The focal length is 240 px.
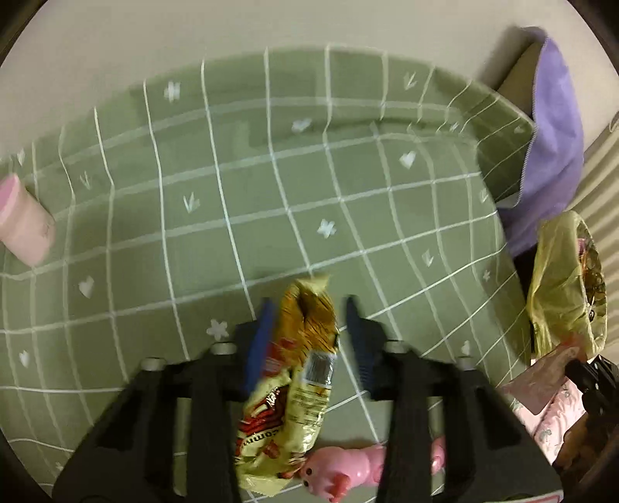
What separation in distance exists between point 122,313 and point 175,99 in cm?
15.8

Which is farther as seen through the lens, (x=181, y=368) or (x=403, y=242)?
(x=403, y=242)

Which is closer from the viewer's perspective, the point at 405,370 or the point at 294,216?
the point at 405,370

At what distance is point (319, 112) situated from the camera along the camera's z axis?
16.8 cm

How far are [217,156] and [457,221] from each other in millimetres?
239

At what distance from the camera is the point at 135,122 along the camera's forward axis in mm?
130

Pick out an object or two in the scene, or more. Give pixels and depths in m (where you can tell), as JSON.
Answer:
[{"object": "green checked cloth", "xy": [271, 194], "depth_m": 0.185}, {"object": "yellow snack wrapper", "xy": [293, 370]}, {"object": "pink toy", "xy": [349, 470]}]

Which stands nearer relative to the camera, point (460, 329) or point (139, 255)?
point (139, 255)

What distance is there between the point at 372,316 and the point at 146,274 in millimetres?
164

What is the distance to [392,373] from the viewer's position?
0.238 feet

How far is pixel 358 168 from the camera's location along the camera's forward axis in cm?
19.8

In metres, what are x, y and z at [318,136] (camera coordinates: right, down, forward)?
(0.011, -0.095, 0.185)

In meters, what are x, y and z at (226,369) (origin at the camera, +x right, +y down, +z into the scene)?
(-0.028, 0.042, 0.072)

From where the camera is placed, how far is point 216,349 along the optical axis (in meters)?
0.081

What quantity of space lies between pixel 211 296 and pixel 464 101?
295mm

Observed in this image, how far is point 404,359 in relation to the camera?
0.074 m

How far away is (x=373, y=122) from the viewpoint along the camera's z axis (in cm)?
18.1

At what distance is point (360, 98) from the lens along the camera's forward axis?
162 mm
